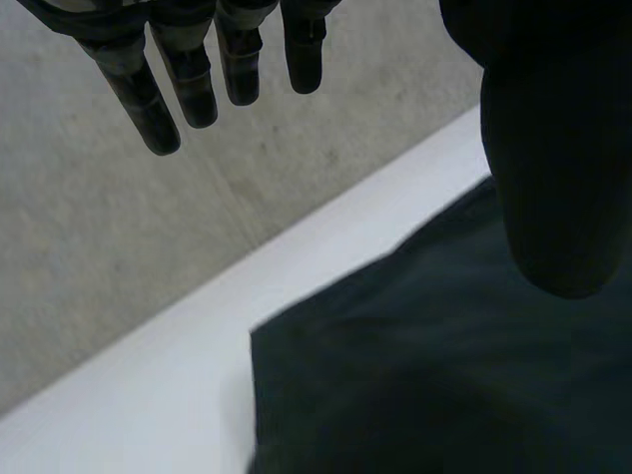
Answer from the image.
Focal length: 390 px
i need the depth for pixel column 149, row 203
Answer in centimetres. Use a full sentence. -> The depth of pixel column 149, row 203 is 62.3 centimetres.
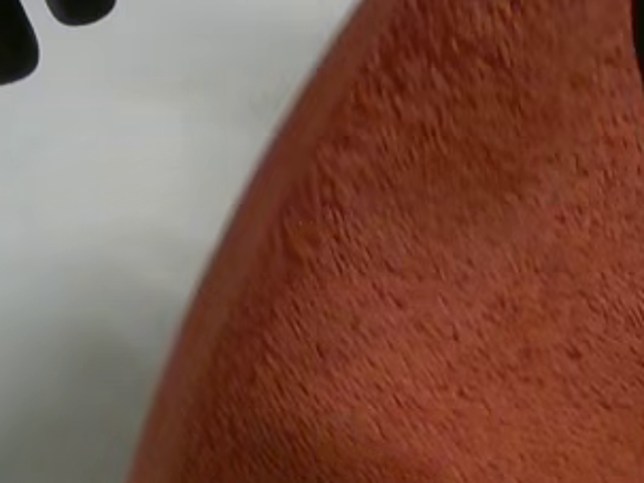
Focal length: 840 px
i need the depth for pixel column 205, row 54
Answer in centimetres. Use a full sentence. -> The depth of pixel column 205, row 54 is 40.1 centimetres.
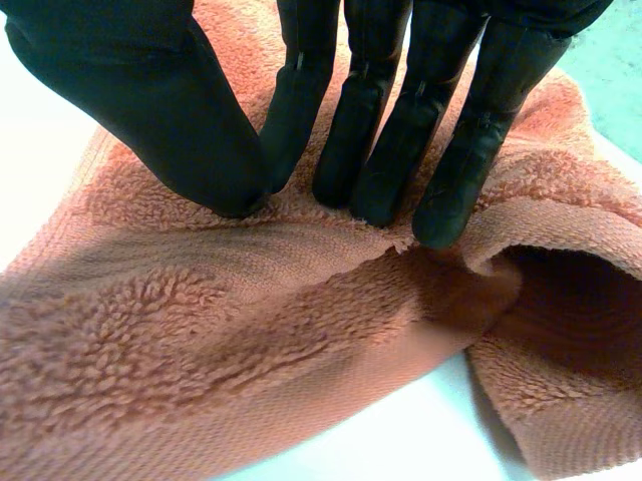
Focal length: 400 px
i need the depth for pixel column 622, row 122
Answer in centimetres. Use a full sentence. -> The depth of pixel column 622, row 122 is 55.2 centimetres.
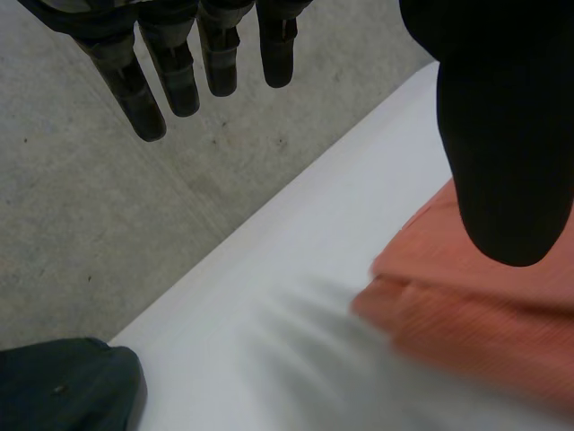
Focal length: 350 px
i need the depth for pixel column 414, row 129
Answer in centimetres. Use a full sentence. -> The depth of pixel column 414, row 129 is 50.2 centimetres.
